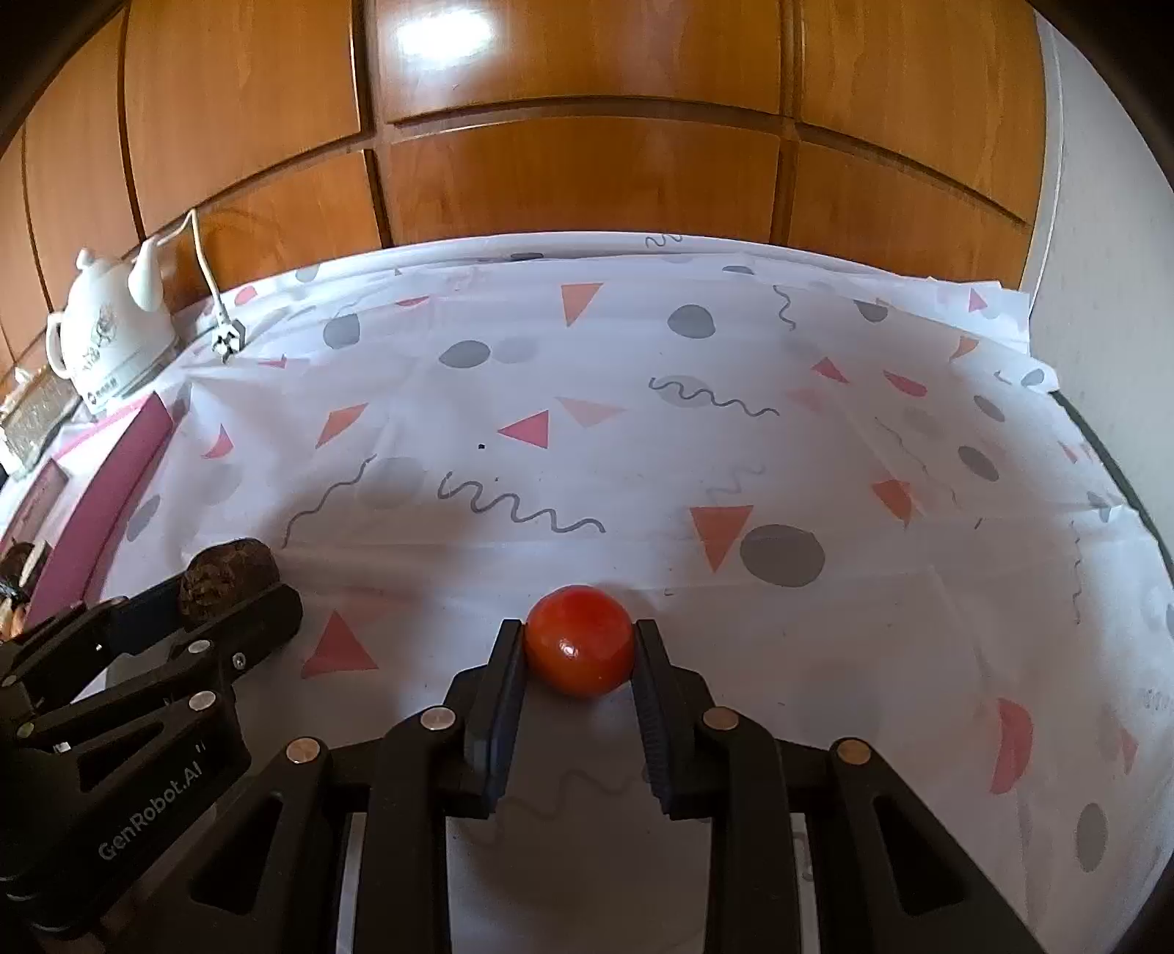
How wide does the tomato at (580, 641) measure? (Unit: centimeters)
3 centimeters
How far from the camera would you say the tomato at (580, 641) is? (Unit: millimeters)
110 millimeters
